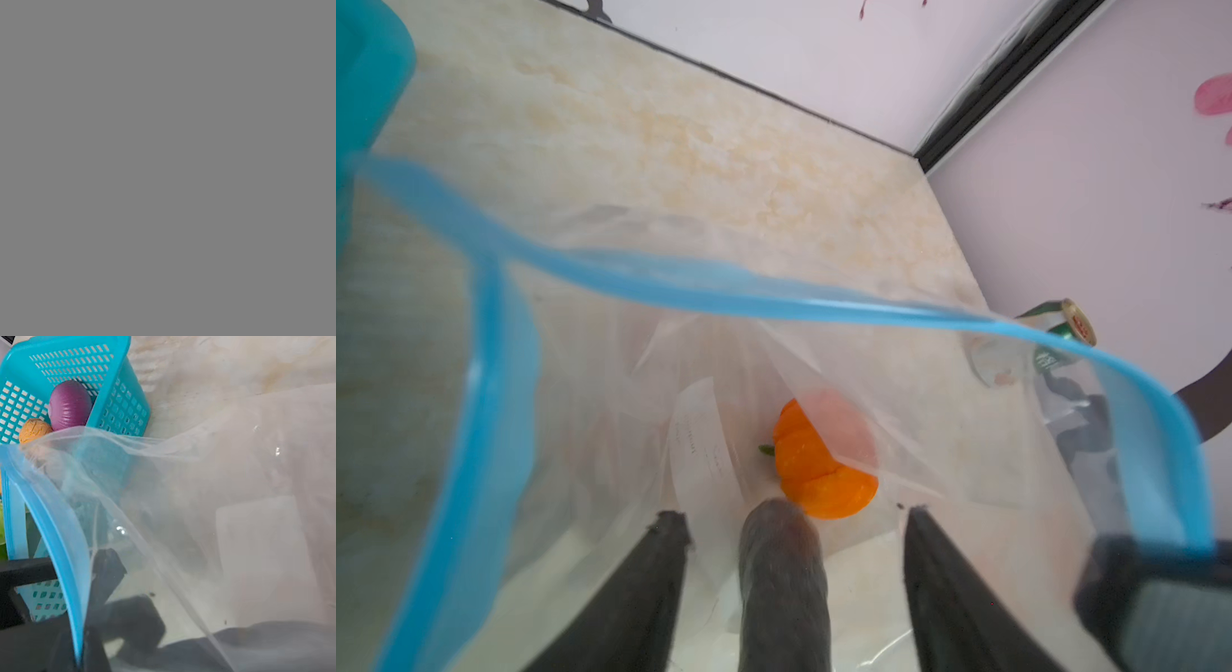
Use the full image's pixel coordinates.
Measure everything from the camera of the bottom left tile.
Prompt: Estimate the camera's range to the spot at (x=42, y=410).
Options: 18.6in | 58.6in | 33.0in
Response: 18.6in

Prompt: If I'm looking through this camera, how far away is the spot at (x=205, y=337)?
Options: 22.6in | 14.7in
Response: 14.7in

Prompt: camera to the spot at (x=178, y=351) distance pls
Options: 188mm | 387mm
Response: 387mm

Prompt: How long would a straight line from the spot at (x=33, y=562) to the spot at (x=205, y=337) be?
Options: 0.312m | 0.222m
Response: 0.312m

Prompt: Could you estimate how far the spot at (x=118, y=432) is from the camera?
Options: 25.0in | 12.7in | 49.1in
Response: 12.7in

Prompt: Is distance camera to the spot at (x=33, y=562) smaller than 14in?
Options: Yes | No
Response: Yes

